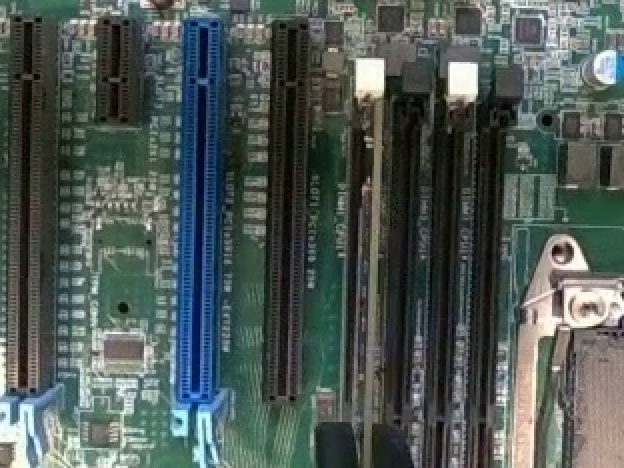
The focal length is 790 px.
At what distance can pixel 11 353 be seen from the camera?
0.606ft

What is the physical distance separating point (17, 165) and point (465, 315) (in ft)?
0.37

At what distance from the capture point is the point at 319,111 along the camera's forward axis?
191 millimetres

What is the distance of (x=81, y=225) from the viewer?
19.3cm

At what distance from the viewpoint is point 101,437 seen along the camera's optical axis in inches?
7.68

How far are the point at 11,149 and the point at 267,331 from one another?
7.4cm

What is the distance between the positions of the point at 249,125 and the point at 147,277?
0.148 ft

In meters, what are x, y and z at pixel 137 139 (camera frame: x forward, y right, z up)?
(0.192, -0.043, 0.023)

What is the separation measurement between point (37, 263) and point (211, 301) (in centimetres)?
4.2

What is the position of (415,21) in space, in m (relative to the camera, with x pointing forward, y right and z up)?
(0.190, 0.025, 0.052)

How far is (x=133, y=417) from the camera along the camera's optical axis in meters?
0.20

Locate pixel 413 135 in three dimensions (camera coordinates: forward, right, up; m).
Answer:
(0.187, 0.024, 0.024)

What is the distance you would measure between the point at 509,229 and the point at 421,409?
0.05 metres

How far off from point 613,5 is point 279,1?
3.21 inches

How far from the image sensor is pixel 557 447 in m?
0.20

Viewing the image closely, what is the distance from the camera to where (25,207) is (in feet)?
0.60

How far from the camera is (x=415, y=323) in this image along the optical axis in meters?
0.19

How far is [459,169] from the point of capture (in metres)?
0.19
